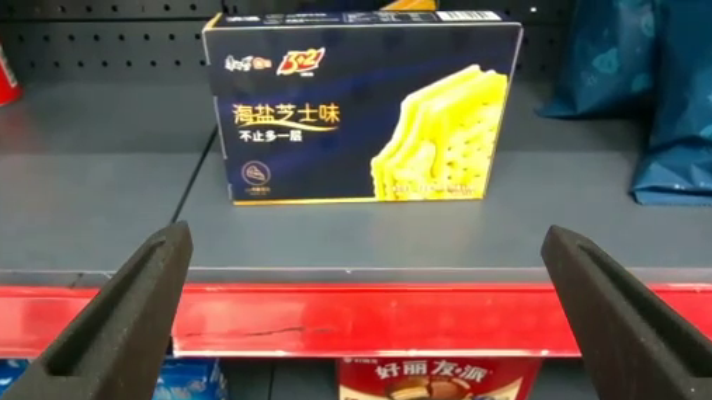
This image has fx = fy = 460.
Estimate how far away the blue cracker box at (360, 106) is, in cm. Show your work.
Physical size ≈ 16.6 cm
Edge pixels: (217, 110), (505, 103)
Apparent size = √((505 − 217)² + (110 − 103)²) = 288 px
Distance from the camera = focal length × physical size ÷ apparent size = 460 × 16.6 ÷ 288 = 26.5 cm
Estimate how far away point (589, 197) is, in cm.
30.3
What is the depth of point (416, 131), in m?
0.274
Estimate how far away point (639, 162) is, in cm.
33.6
